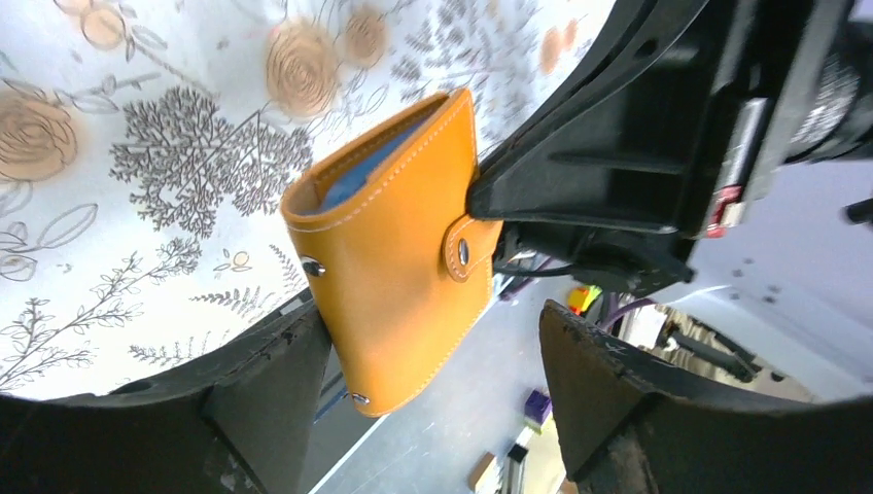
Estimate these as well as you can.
Would you agree or disagree that, from the camera's view, the grey leaf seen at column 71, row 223 is not on the gripper's right?

agree

Moving the grey leaf the least distance sideways to touch a side border, which border, left or right, would it touch?

left

